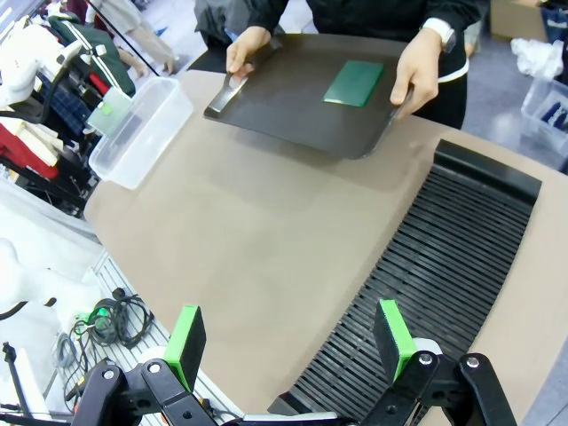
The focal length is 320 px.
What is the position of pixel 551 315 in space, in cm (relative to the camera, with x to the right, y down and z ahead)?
(36.5, 13.2, 31.5)

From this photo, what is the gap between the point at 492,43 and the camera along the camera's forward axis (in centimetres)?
154.9

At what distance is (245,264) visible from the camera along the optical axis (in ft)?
1.865

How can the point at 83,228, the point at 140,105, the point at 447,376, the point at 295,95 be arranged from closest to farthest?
the point at 447,376 < the point at 295,95 < the point at 140,105 < the point at 83,228

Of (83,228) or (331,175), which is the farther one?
(83,228)

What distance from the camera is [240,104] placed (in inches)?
26.12

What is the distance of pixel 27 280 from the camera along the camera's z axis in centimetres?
64.6

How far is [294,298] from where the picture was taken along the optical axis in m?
0.501

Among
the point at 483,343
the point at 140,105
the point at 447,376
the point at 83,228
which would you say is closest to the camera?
the point at 447,376

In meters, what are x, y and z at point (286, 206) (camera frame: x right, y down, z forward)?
(0.003, -0.024, 0.580)

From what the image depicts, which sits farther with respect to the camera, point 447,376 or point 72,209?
point 72,209

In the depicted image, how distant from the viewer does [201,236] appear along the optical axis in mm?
643

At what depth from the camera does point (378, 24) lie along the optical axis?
23.39 inches

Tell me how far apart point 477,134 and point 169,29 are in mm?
3721

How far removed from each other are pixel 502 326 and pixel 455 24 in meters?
0.479

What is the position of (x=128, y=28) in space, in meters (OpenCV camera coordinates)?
(-1.307, -1.592, 2.124)

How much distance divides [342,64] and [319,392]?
1.890 ft

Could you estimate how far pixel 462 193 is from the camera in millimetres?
425

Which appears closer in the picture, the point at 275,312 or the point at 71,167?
the point at 275,312

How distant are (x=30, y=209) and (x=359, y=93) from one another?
1.927m

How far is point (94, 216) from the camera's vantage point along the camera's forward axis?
88.3 cm

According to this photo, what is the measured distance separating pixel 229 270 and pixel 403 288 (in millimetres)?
312

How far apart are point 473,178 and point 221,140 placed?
551 millimetres
